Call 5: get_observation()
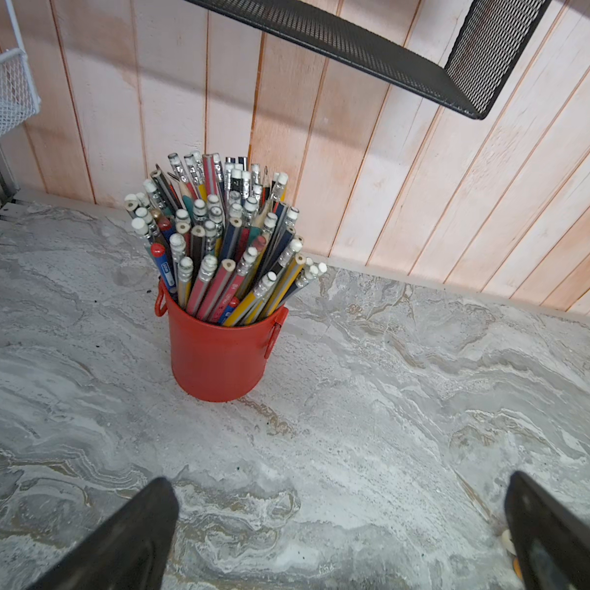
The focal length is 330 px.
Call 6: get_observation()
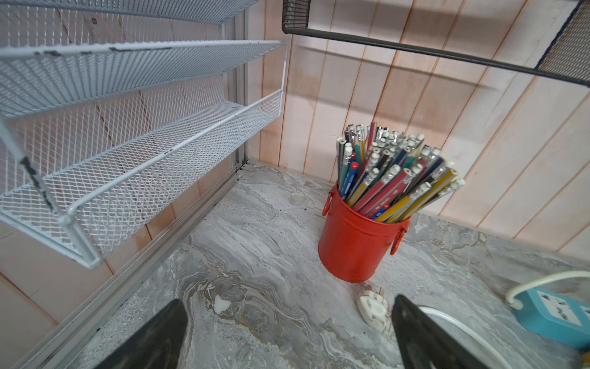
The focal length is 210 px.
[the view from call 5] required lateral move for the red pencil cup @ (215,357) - Left
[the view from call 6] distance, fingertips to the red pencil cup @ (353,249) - 18.3 centimeters
